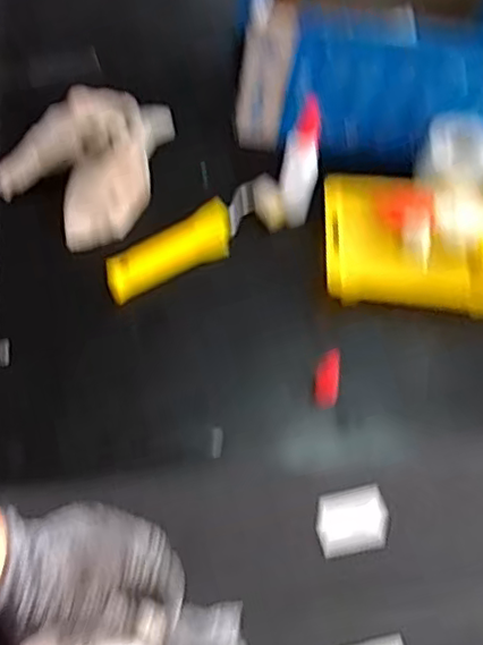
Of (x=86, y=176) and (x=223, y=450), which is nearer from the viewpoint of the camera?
(x=223, y=450)

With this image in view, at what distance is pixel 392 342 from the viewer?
671 millimetres

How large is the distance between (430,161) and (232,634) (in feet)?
1.61

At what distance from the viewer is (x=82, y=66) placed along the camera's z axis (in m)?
0.86

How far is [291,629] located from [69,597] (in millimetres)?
174

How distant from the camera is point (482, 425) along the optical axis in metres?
0.62

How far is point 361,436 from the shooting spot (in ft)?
2.03

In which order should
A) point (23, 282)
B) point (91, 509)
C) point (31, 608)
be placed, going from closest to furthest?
point (31, 608) < point (91, 509) < point (23, 282)

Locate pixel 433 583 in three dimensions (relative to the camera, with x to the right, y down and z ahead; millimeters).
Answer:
(137, 192, 533)

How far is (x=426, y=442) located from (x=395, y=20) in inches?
15.96

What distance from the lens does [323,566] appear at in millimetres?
551

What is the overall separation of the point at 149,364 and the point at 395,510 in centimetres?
26.4

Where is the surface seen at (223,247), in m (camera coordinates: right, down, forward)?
(-0.022, -0.077, 0.691)

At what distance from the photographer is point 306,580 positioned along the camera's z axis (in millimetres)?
544

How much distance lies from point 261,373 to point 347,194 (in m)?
0.21

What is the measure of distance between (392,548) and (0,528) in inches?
11.91

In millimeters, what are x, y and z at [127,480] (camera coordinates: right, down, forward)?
(-100, 134, 572)

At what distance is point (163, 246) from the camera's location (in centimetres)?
67.0

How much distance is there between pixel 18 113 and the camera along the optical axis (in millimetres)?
754

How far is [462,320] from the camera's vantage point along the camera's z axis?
2.228ft

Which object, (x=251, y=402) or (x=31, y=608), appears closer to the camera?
(x=31, y=608)

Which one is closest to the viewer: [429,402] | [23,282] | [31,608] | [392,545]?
[31,608]
